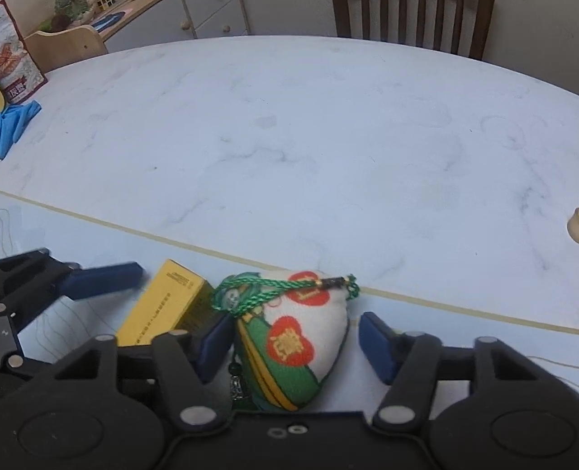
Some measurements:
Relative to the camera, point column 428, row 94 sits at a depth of 28 centimetres.
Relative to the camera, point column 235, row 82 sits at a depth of 34 centimetres.
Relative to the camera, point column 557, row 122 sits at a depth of 24 centimetres.
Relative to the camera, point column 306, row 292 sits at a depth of 14 centimetres.
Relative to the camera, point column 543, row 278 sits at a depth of 17 centimetres.
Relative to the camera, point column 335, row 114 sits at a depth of 28 centimetres.
